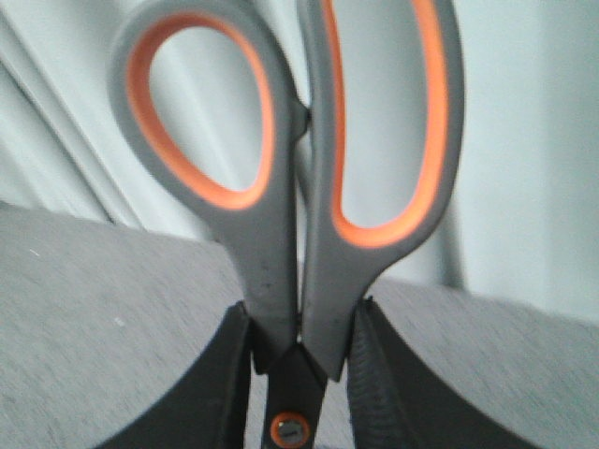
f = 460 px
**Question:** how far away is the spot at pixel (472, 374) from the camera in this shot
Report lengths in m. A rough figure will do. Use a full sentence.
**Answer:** Along the camera's viewing axis, the spot at pixel (472, 374) is 0.37 meters out.

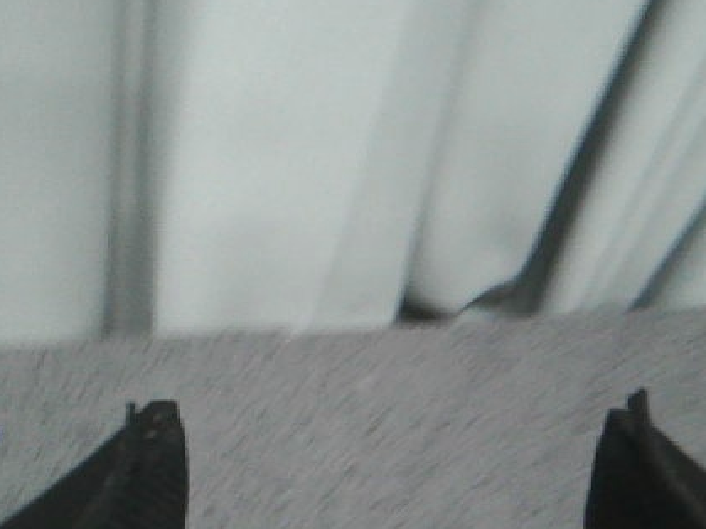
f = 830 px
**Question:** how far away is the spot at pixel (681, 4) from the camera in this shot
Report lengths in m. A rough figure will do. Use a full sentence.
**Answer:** Along the camera's viewing axis, the spot at pixel (681, 4) is 0.38 meters out.

